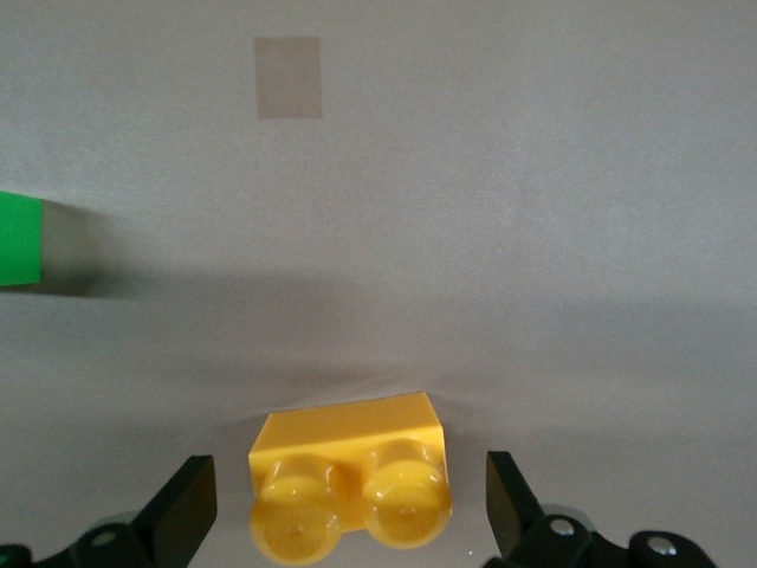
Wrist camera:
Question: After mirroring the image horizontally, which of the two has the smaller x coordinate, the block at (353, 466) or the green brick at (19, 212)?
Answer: the block

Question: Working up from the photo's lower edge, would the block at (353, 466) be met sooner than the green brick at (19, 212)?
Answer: yes

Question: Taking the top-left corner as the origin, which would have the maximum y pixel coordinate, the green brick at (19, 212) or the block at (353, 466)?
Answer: the block

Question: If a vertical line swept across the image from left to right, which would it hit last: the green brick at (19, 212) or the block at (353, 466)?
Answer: the block

